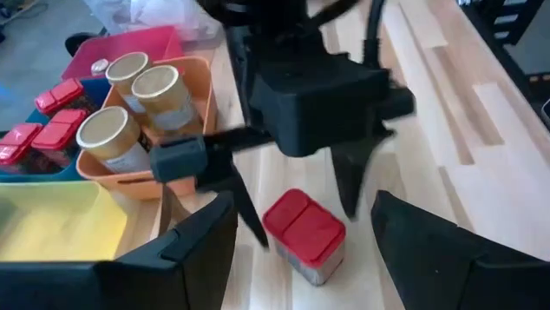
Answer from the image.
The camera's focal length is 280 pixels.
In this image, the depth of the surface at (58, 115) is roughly 39 centimeters.
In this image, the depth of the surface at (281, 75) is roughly 14 centimeters.
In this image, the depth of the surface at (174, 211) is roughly 25 centimeters.
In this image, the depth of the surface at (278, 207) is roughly 25 centimeters.
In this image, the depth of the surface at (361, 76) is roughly 13 centimeters.
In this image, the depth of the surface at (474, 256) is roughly 6 centimeters.
